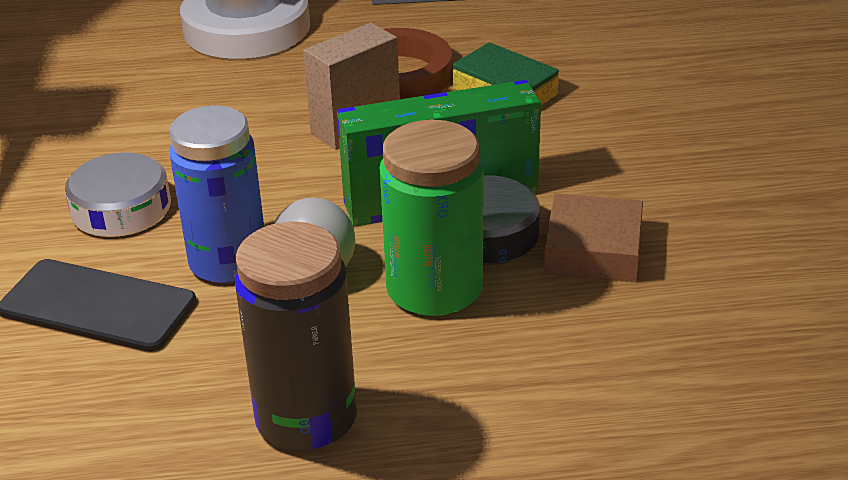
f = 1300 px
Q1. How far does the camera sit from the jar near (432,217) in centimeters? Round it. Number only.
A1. 93

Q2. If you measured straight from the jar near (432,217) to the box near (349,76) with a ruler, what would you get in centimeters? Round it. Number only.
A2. 27

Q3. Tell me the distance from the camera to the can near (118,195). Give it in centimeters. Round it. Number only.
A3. 107

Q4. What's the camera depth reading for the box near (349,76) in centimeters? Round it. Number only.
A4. 115

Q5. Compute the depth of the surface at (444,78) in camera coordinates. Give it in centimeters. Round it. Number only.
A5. 126

